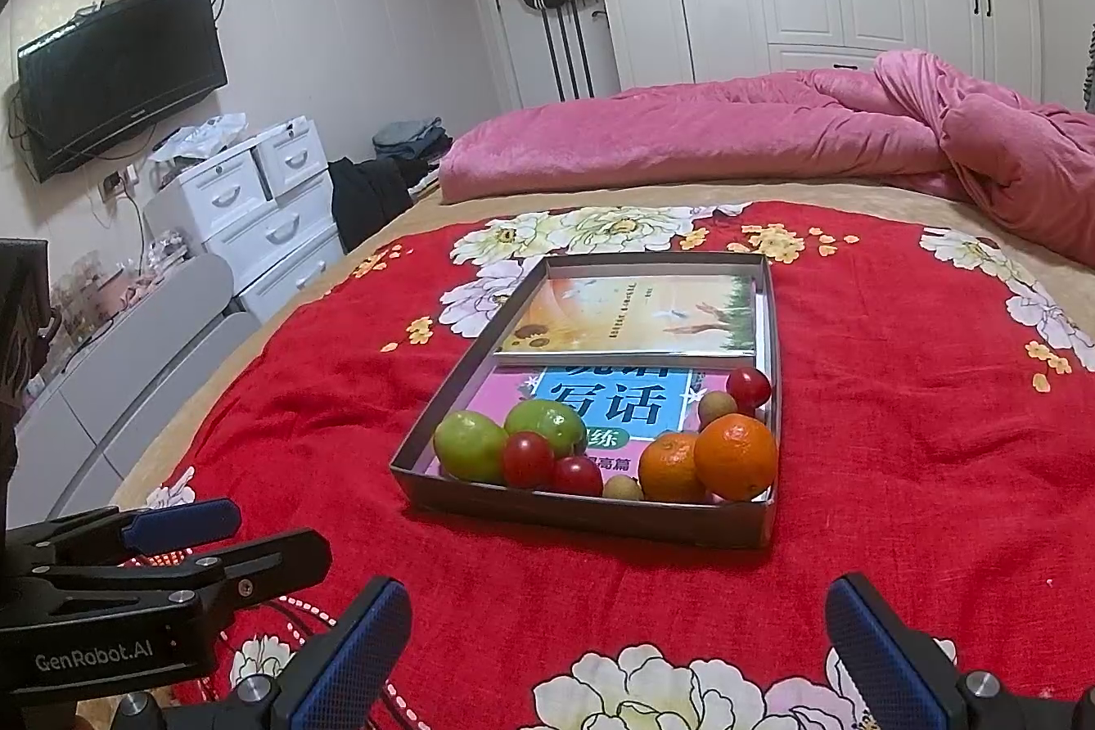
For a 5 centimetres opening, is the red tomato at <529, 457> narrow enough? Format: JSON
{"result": true}
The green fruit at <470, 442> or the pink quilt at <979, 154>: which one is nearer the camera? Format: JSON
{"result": "green fruit"}
